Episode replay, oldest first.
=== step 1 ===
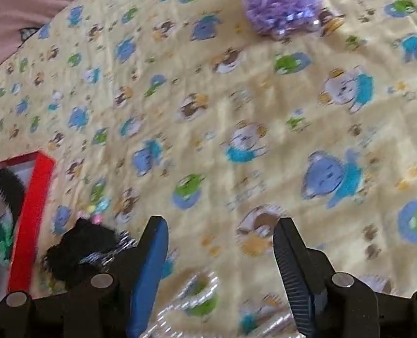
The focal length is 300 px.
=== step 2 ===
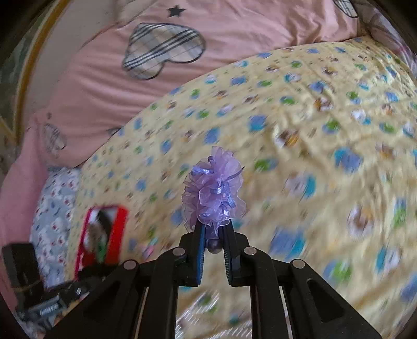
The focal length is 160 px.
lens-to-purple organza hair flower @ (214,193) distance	10.5 cm
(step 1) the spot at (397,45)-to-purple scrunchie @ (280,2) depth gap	3.9 cm
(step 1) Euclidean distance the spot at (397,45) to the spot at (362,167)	9.4 cm
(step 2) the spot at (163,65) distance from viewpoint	31.0 cm
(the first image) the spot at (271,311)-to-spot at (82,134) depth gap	19.7 cm
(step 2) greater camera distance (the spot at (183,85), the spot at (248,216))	the spot at (183,85)
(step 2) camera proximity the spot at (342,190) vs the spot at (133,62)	the spot at (342,190)
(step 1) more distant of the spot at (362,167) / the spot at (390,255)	the spot at (362,167)
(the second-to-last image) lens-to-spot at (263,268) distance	15.5 cm
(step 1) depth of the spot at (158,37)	30.4 cm
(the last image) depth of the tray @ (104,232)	31.7 cm
